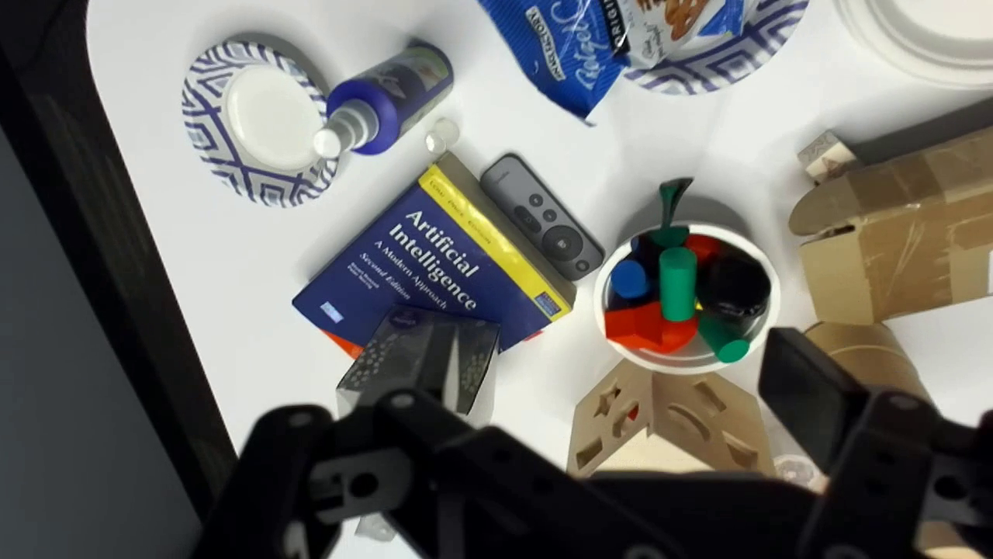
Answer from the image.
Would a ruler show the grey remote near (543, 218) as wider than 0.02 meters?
yes
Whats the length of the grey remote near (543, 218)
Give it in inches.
5.4 inches
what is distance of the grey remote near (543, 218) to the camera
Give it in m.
0.530 meters
